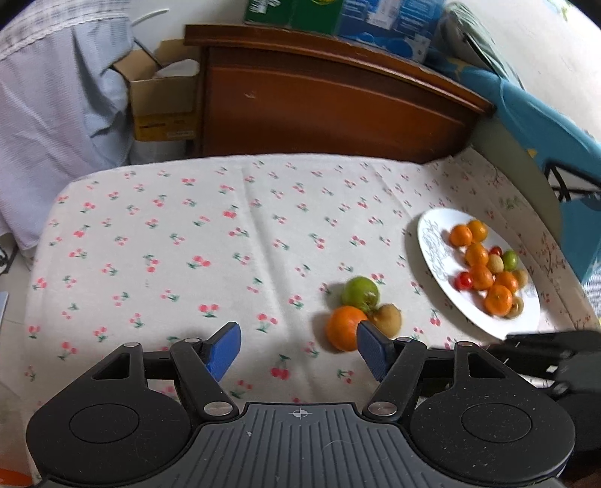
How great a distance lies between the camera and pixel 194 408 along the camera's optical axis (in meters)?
0.060

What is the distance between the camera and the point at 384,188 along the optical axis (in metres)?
0.361

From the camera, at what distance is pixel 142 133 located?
444mm

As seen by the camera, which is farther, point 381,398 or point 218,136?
point 218,136

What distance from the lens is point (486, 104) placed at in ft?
1.125

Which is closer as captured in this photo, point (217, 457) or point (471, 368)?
point (217, 457)

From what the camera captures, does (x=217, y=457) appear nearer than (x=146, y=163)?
Yes

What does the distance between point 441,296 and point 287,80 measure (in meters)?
0.322

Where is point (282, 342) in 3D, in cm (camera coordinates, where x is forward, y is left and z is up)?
(19.4, 1.3, -6.0)

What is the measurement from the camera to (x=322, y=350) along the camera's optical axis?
19.7 centimetres

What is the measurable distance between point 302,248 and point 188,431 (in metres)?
0.215

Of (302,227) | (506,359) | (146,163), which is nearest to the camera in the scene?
(506,359)

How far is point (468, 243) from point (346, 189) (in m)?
0.168

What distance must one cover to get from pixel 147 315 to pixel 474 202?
0.460 m

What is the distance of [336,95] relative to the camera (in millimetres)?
343

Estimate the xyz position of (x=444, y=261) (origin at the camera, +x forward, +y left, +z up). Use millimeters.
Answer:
(291, -164, -2)

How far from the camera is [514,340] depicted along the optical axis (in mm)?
150

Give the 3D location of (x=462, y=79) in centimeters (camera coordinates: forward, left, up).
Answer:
(41.0, -32.6, 36.5)

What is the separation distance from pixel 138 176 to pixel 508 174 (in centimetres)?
52.9

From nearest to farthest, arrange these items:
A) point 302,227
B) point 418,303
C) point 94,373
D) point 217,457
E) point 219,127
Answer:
point 217,457
point 94,373
point 418,303
point 302,227
point 219,127

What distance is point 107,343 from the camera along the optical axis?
158mm

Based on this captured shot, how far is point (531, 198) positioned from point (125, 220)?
52.6cm

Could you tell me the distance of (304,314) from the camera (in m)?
0.214
